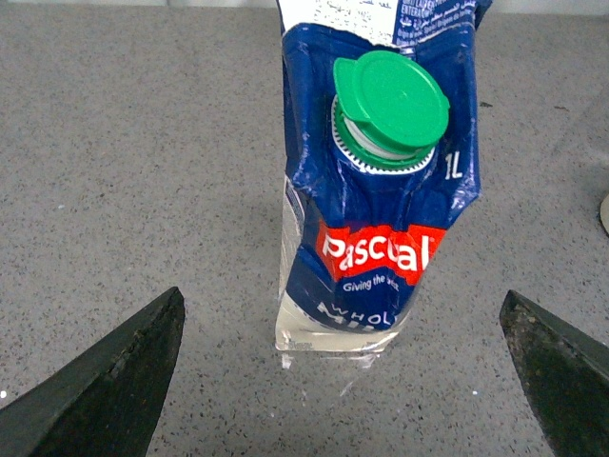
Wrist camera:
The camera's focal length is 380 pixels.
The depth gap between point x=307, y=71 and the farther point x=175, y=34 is thirty-four centimetres.
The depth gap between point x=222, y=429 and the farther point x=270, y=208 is nine centimetres.
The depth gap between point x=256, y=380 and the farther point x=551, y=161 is eleven centimetres.
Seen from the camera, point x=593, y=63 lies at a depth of forty-five centimetres.
